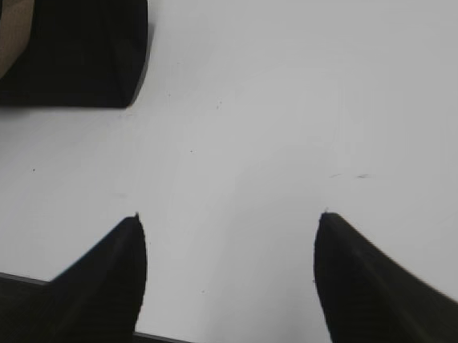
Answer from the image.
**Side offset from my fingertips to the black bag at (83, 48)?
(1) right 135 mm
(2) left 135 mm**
2

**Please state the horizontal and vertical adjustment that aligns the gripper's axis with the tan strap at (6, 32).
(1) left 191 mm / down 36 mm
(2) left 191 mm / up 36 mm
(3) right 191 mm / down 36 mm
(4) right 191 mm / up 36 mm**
2

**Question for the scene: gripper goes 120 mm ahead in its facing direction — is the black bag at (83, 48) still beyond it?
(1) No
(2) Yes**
2

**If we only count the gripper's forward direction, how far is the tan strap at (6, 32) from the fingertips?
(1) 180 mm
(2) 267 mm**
2

